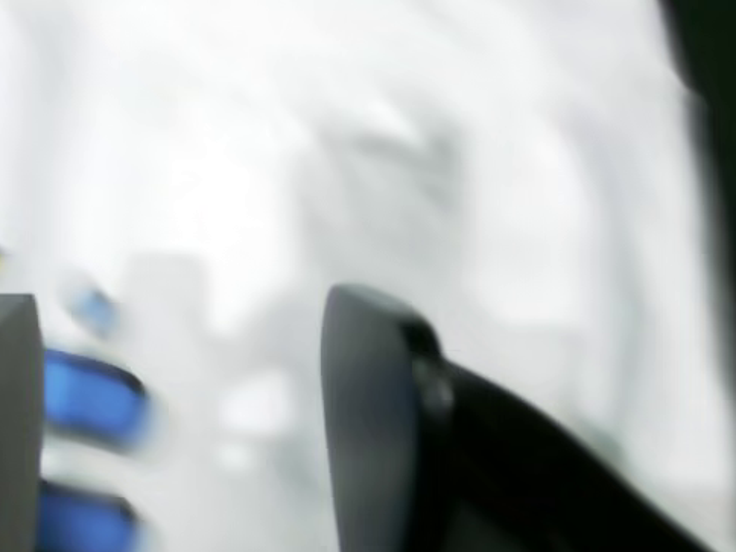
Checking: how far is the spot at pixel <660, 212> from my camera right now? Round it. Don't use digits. Twenty-three centimetres.
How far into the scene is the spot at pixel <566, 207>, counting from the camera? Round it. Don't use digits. Twenty-two centimetres.
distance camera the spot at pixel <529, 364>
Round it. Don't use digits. Twenty-two centimetres.
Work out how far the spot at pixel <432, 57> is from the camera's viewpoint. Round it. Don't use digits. Twenty-two centimetres.
